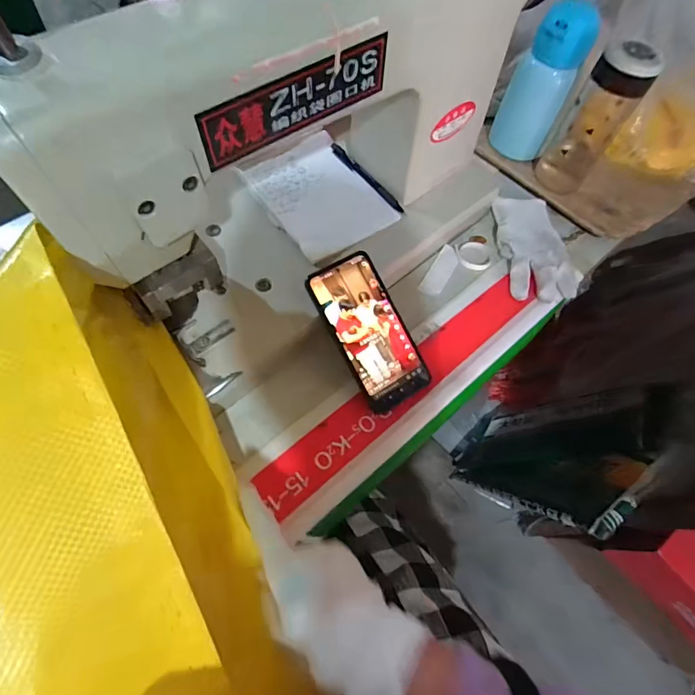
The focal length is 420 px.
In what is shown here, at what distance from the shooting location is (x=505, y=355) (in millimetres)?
499

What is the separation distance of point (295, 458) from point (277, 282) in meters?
0.19

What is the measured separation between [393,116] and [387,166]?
0.06 metres

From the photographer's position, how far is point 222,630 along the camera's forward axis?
314 millimetres

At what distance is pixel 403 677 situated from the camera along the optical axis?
0.25 m

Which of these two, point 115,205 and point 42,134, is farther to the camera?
point 115,205

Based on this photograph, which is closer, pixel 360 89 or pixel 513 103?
pixel 360 89

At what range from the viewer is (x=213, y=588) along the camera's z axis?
330mm

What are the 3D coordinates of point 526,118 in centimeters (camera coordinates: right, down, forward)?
(24.8, -31.8, 57.8)

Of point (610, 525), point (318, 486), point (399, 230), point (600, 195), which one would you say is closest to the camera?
point (318, 486)

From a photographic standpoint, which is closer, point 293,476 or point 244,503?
point 244,503

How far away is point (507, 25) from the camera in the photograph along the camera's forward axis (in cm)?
41.3

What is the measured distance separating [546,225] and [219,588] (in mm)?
574

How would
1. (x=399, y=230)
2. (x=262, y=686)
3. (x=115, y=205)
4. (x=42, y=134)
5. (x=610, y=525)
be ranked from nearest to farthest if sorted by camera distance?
1. (x=42, y=134)
2. (x=115, y=205)
3. (x=262, y=686)
4. (x=399, y=230)
5. (x=610, y=525)

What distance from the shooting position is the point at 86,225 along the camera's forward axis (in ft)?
0.88

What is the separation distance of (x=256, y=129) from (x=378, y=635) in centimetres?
35.2

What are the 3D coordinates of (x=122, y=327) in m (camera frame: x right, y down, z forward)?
(-0.221, -0.020, 0.410)

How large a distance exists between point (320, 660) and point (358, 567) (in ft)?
0.24

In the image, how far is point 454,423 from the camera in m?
1.23

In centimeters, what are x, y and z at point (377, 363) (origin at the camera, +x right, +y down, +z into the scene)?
(3.2, 1.7, 45.1)

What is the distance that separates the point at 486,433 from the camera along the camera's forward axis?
1158mm

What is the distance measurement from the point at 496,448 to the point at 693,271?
57.2 centimetres

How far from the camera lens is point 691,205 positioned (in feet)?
2.71
